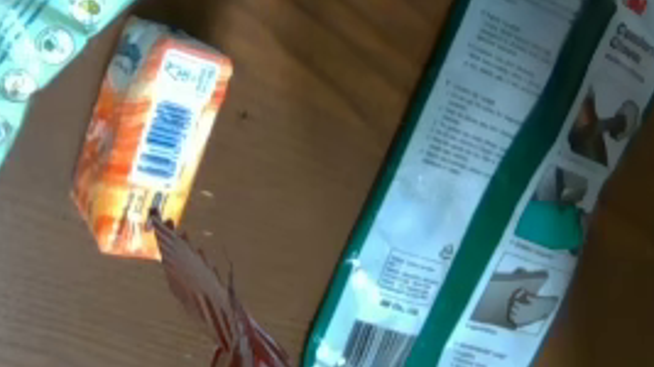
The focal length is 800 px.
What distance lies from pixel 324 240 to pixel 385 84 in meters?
0.075

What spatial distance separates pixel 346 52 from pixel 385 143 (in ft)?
0.156

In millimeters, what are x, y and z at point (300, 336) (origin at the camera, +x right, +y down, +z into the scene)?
(-13, 72, 375)

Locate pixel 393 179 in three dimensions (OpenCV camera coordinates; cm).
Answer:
(2.8, -0.2, 35.9)

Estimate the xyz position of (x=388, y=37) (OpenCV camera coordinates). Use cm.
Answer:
(2.5, -6.2, 34.3)

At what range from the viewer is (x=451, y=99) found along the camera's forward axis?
35.8 cm

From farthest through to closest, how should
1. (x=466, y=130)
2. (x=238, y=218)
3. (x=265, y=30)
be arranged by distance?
(x=466, y=130)
(x=238, y=218)
(x=265, y=30)

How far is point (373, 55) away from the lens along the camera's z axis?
1.122 ft

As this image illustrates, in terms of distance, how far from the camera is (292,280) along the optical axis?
36.1 cm

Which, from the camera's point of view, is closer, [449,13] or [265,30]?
[265,30]

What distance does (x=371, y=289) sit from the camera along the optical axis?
372mm

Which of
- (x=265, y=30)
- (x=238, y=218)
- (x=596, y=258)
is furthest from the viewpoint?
(x=596, y=258)

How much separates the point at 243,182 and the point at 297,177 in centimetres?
2.5

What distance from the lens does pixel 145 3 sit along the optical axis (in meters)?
0.290

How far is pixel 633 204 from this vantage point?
447 millimetres

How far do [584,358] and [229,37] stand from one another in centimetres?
29.2

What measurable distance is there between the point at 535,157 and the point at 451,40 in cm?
7.5

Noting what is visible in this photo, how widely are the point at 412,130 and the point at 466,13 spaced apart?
5.6 cm

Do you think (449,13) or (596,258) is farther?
(596,258)

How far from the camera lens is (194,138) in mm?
260

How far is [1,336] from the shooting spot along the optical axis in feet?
1.003

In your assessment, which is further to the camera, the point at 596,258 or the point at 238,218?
the point at 596,258

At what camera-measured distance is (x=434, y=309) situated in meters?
0.393
